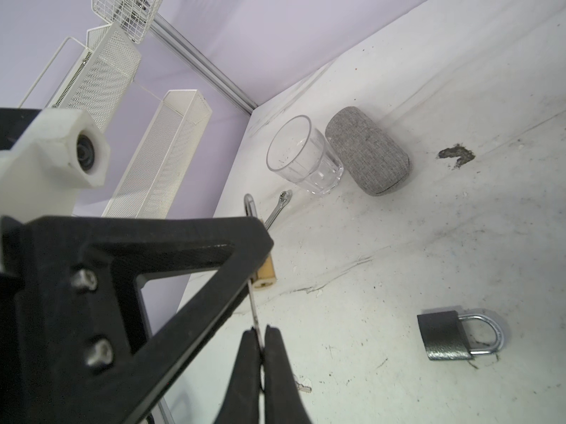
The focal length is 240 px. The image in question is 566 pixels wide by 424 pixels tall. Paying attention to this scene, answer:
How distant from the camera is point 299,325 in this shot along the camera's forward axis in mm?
309

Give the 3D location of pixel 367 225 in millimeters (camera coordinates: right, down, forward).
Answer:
(99, 15, 301)

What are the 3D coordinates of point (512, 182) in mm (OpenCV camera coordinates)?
(192, -24, 222)

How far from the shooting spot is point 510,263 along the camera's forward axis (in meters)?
0.20

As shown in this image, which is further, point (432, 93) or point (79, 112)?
point (432, 93)

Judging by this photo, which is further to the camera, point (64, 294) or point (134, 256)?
point (134, 256)

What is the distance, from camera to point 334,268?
1.010ft

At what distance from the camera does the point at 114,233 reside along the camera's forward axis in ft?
0.25

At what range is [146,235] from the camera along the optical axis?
8.1 centimetres

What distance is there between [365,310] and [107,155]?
263mm

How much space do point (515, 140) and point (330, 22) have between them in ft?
1.30

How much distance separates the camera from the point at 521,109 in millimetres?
239

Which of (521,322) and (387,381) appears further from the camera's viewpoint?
(387,381)

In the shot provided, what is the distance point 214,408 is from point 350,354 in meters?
0.24

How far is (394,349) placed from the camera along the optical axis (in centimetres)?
23.1

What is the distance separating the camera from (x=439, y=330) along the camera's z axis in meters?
0.20

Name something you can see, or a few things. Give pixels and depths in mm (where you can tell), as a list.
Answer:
- grey case (369, 154): 292 mm
- key (253, 308)
- spanner (278, 209): 429 mm
- glass (302, 162)

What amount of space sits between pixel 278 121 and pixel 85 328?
1.853 ft
